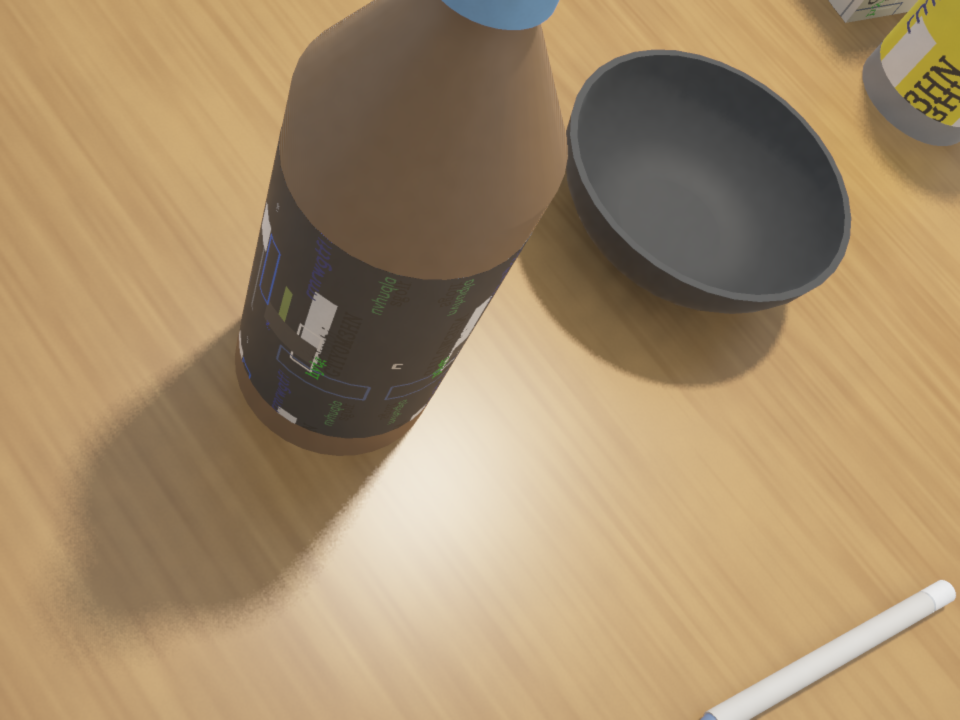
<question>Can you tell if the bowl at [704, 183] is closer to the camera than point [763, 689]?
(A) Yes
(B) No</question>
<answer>B</answer>
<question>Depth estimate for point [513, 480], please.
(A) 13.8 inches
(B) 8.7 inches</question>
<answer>A</answer>
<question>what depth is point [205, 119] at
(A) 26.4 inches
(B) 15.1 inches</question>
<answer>B</answer>
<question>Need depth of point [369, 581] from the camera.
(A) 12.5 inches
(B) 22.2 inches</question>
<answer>A</answer>
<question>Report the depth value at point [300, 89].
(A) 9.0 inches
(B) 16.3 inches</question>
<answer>A</answer>
